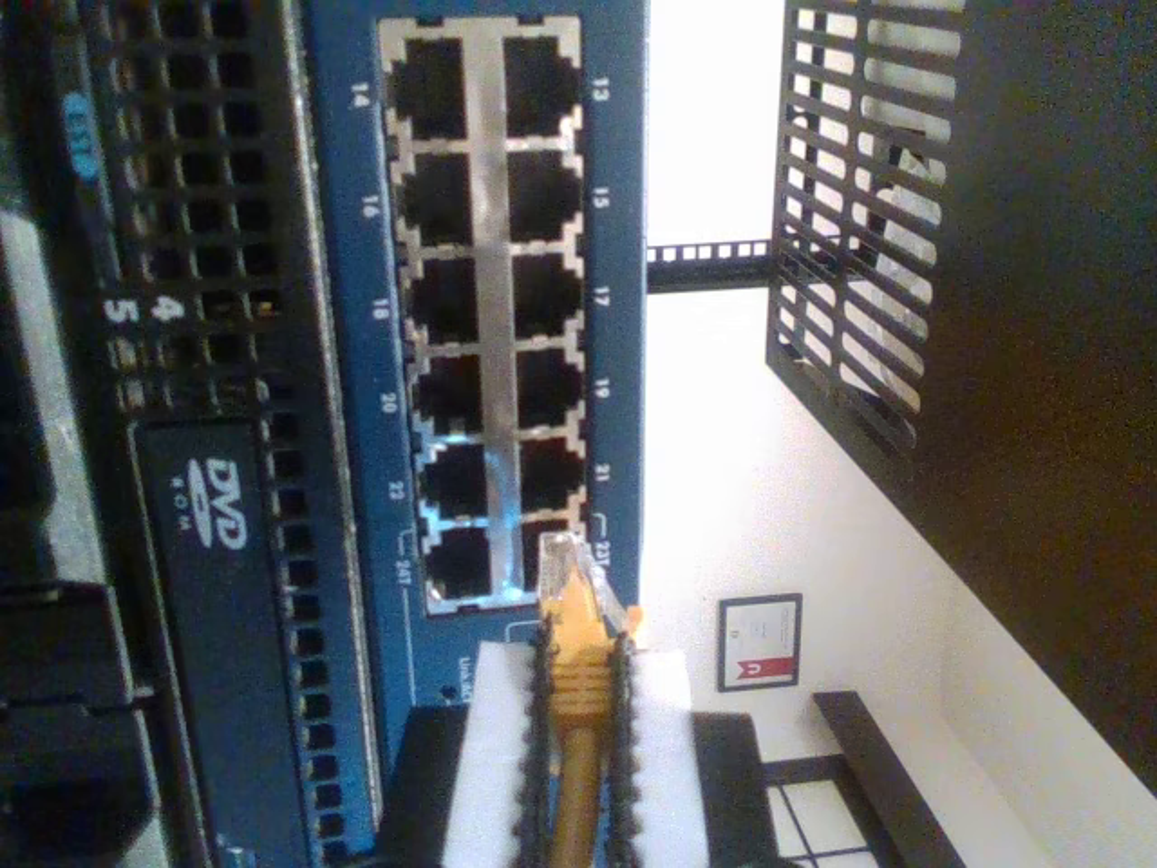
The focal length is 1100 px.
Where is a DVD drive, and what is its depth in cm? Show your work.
Pixel: (228, 599)
Endpoints: (176, 656), (281, 637)
Apparent span = √((281 − 176)² + (656 − 637)²) = 107 px
Physical span ≈ 1.5 cm
Depth = focal length × physical span ÷ apparent span = 1100 × 1.5 ÷ 107 = 15.4 cm
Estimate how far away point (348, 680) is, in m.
0.16
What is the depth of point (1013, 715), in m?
4.32
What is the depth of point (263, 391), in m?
0.14
